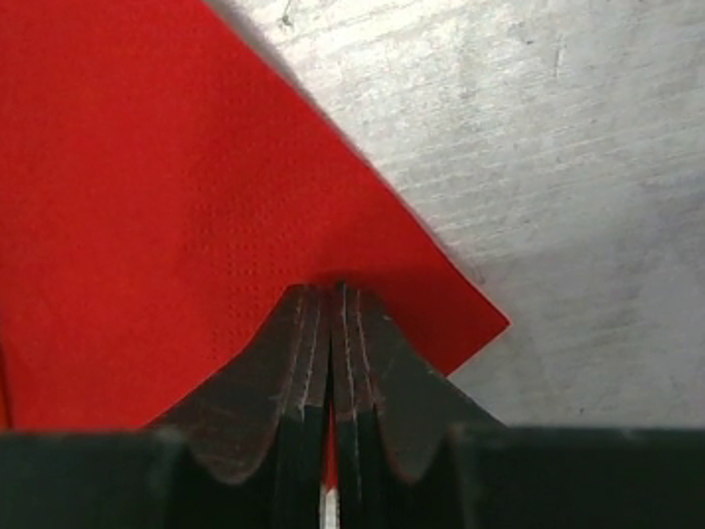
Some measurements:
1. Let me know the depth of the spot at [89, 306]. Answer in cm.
17.3
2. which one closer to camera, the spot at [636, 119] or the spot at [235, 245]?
spot at [636, 119]
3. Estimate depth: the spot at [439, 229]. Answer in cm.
14.3
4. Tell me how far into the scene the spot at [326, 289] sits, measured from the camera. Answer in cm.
15.1
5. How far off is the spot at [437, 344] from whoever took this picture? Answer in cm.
14.8
